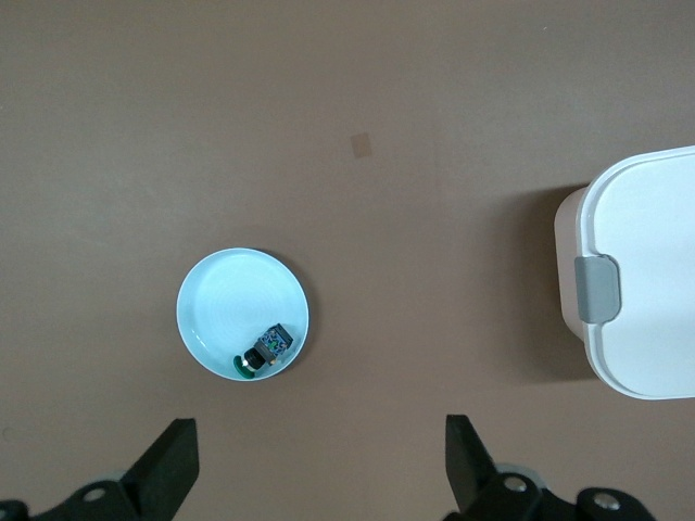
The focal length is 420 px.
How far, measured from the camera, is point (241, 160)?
1.867 ft

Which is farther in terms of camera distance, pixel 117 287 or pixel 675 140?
pixel 117 287

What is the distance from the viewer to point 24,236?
2.004 ft

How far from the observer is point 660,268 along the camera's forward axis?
38.8 cm

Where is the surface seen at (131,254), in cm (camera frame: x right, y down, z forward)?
(-31.3, -1.5, 59.9)

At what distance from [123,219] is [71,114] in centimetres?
16.2

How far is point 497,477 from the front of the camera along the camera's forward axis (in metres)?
0.109

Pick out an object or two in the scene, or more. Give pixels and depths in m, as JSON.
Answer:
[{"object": "blue plate", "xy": [222, 300], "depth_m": 0.591}]

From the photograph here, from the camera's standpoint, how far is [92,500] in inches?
3.95

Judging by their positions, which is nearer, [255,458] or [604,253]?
[604,253]

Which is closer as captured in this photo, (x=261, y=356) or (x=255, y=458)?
(x=261, y=356)

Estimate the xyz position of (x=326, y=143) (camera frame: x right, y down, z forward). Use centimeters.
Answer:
(-3.2, -16.1, 55.6)

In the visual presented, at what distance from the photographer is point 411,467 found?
595mm

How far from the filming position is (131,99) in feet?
1.883

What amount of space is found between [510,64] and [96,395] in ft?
2.444

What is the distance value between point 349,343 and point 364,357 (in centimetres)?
2.9

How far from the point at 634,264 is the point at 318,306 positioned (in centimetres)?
36.9

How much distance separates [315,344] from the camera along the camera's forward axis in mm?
588
